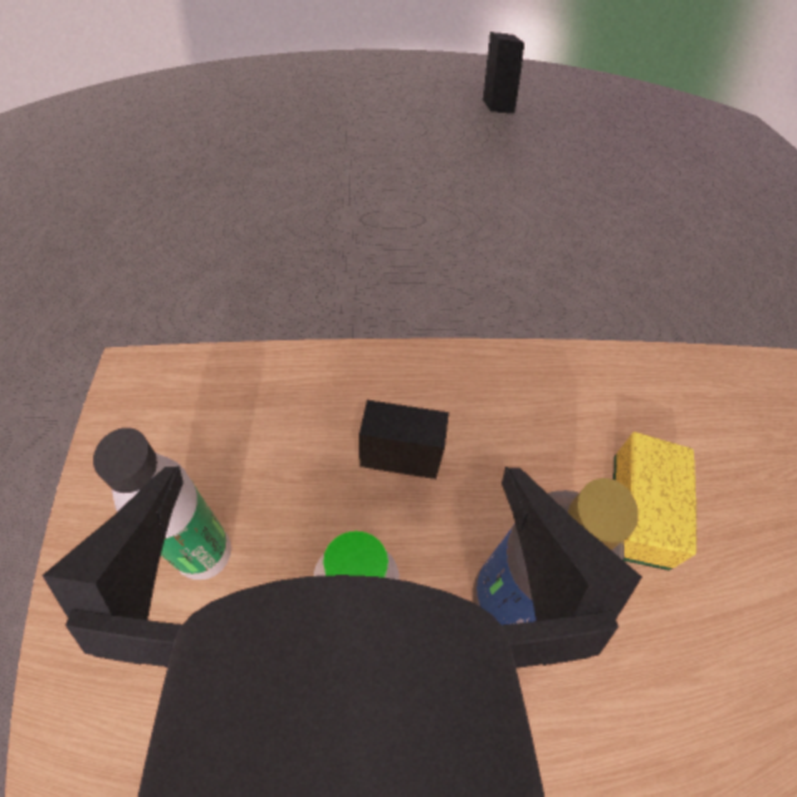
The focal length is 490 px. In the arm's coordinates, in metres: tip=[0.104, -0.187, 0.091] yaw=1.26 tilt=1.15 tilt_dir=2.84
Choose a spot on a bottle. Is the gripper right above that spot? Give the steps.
Bottle: pixel (507, 568)
Where the gripper would land if lowered vertically: (348, 548)
Error right in the image ≈ 0.081 m
Error up in the image ≈ -0.008 m
Image right, in the arm's axes = (cos(yaw), sin(yaw)) = (cos(1.26), sin(1.26)) = (0.306, 0.952)
Image up, in the arm's axes = (-sin(yaw), cos(yaw)) = (-0.952, 0.306)
Move = error right * image right + error up * image up = 0.081 * (0.306, 0.952) + (-0.008) * (-0.952, 0.306) = (0.032, 0.075) m
Target = tip + move = (0.104, -0.187) + (0.032, 0.075) = (0.136, -0.112) m
Distance to move = sqrt(0.032^2 + 0.075^2) = 0.082 m
Lined up (within 0.02 m)? 0.082 >= 0.02, so no
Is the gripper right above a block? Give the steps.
Block: pixel (402, 439)
Where the gripper would land if lowered vertically: (348, 548)
Error right in the image ≈ 0.036 m
Error up in the image ≈ 0.095 m
Image right, in the arm's axes = (cos(yaw), sin(yaw)) = (cos(1.26), sin(1.26)) = (0.306, 0.952)
Image up, in the arm's axes = (-sin(yaw), cos(yaw)) = (-0.952, 0.306)
Move = error right * image right + error up * image up = 0.036 * (0.306, 0.952) + 0.095 * (-0.952, 0.306) = (-0.079, 0.063) m
Target = tip + move = (0.104, -0.187) + (-0.079, 0.063) = (0.025, -0.124) m
Distance to move = sqrt((-0.079)^2 + 0.063^2) = 0.101 m
Lined up (within 0.02 m)? 0.101 >= 0.02, so no
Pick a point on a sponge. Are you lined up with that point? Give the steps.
Sponge: pixel (660, 500)
Where the gripper would land if lowered vertically: (348, 548)
Error right in the image ≈ 0.221 m
Error up in the image ≈ 0.041 m
Image right, in the arm's axes = (cos(yaw), sin(yaw)) = (cos(1.26), sin(1.26)) = (0.306, 0.952)
Image up, in the arm's axes = (-sin(yaw), cos(yaw)) = (-0.952, 0.306)
Move = error right * image right + error up * image up = 0.221 * (0.306, 0.952) + 0.041 * (-0.952, 0.306) = (0.029, 0.223) m
Target = tip + move = (0.104, -0.187) + (0.029, 0.223) = (0.133, 0.036) m
Distance to move = sqrt(0.029^2 + 0.223^2) = 0.225 m
Lined up (within 0.02 m)? 0.225 >= 0.02, so no
